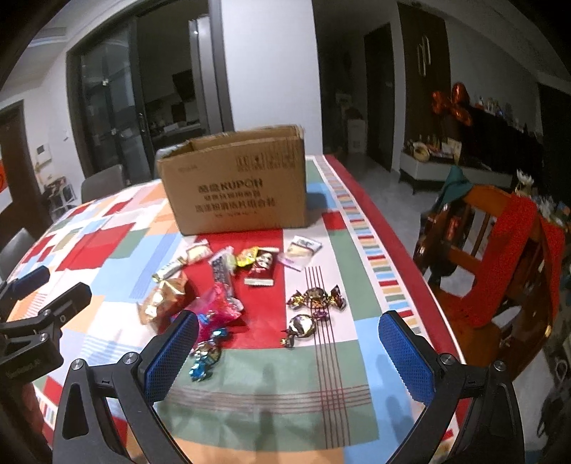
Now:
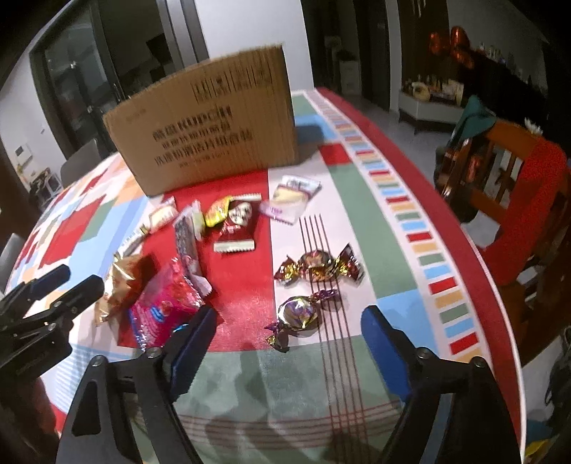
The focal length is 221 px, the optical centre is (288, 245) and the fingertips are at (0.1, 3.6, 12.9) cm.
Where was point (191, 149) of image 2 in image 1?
[227, 205]
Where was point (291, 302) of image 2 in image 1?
[298, 317]
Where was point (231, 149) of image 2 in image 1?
[258, 210]
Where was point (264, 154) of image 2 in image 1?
[282, 217]
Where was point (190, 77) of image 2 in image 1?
[235, 151]
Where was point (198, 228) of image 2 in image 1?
[232, 267]
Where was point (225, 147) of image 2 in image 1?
[254, 208]
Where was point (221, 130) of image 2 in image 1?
[253, 195]
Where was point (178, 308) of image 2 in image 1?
[221, 315]
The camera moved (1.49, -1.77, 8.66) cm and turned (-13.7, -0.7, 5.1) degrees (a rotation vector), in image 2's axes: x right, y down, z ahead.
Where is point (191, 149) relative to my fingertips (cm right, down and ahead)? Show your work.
Same point in image 1: (227, 205)
Lens distortion: too large to triangulate
Estimated depth ≈ 22.8 cm
Right of the camera ≈ -11.7 cm
Down from the camera ≈ -11.5 cm
From the fingertips = (right, down, depth) - fingertips = (-11.7, -11.5, 22.8) - (0.1, 3.6, 12.9) = (-11.8, -15.1, 9.9) cm
Between the fingers? no
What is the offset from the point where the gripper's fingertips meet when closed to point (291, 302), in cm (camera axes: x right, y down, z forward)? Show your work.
Same point in image 1: (298, 317)
Lens distortion: small
Without the rotation = (298, 317) rotated by (13.7, 0.7, -5.1) degrees = (304, 261)
Shift in y = 261 - 302 = -41 px
Pixels from centre = 261 - 245 = 16 px
Depth = (focal length · move down - pixels from centre · move ahead) / shift = (221 · (-1.77) - 16 · 8.66) / (-41) = (-391.17 - 138.56) / (-41) = -529.73 / (-41) = 12.9 cm
Right of the camera = (x - centre x) · depth / focal length = (291 - 288) · 12.9 / 221 = 0.2 cm
Down from the camera = (y - centre y) · depth / focal length = (302 - 245) · 12.9 / 221 = 3.3 cm
From the fingertips = (right, down, depth) - fingertips = (0.2, 3.3, 12.9) - (0.1, 3.6, 12.9) = (0.1, -0.3, 0.0) cm
Between the fingers? yes
